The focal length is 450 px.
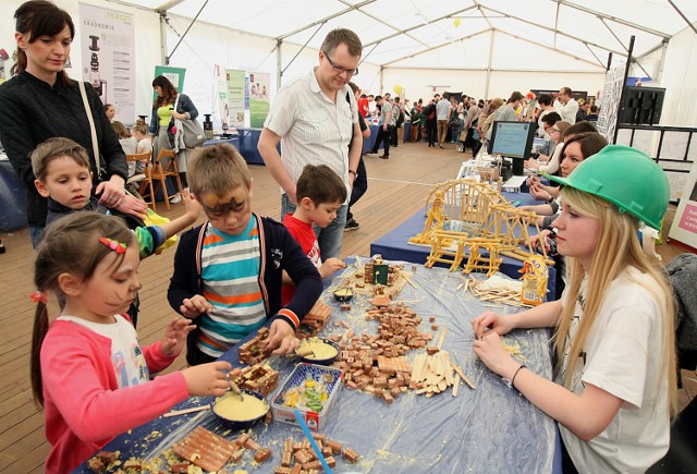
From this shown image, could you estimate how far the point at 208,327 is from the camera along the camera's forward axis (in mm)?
1901

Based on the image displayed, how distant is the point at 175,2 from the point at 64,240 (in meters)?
10.1

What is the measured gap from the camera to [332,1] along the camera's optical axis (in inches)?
510

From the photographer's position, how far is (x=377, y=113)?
17828 mm

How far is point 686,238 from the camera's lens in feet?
20.4

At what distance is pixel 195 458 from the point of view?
1.18m

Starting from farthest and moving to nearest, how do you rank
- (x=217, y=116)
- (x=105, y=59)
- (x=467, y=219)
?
(x=217, y=116) > (x=105, y=59) > (x=467, y=219)

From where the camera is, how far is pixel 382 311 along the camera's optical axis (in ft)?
6.89

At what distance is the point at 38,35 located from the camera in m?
2.01

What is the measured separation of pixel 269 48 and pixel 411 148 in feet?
22.4

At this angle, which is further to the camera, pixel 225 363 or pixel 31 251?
pixel 31 251

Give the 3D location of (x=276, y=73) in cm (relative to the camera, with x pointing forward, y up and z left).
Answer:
(1459, 534, 237)

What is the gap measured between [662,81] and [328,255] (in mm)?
13743

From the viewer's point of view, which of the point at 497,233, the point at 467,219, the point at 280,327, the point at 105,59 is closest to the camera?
the point at 280,327

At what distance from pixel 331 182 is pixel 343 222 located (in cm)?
78

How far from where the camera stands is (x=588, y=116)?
46.1ft

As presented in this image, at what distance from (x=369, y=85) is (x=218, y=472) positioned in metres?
25.8

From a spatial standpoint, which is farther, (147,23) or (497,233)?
(147,23)

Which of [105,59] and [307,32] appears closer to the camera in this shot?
[105,59]

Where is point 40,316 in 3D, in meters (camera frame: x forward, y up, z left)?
(1.34, -0.24, 0.93)

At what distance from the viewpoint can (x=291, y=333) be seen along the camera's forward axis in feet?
5.55

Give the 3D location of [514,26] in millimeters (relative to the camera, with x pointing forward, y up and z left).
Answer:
(20594, 9702, -7666)

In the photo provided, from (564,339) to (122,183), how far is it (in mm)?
2257
